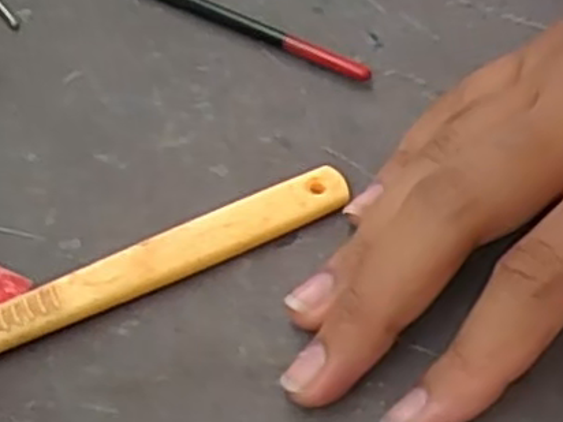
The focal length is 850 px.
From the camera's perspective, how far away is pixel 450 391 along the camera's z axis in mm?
168

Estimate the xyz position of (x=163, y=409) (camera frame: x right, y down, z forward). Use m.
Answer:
(-0.025, 0.041, 0.177)

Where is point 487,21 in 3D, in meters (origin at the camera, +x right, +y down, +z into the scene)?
(0.060, -0.055, 0.248)

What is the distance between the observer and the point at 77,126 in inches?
8.67

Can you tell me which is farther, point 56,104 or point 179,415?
point 56,104

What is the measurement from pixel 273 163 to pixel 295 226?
0.074ft

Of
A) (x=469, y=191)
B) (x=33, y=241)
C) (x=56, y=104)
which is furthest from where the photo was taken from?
(x=56, y=104)

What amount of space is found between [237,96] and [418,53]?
5.4 centimetres

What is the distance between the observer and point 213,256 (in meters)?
0.193

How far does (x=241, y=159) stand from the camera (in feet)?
0.708

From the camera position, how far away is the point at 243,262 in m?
0.198

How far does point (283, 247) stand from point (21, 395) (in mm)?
67

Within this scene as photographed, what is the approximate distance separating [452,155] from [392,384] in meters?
0.051

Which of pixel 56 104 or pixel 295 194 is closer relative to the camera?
pixel 295 194

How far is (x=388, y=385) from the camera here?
0.597 ft

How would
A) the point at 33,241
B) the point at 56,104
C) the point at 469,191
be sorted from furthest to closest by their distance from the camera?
1. the point at 56,104
2. the point at 33,241
3. the point at 469,191

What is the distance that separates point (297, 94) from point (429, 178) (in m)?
0.064

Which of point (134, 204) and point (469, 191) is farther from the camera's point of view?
point (134, 204)

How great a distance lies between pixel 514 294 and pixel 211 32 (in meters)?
0.119

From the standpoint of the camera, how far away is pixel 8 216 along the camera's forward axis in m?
0.203

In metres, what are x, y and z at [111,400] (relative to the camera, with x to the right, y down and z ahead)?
(-0.036, 0.040, 0.178)

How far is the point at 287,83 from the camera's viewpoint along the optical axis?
9.06 inches

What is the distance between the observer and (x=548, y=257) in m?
0.165
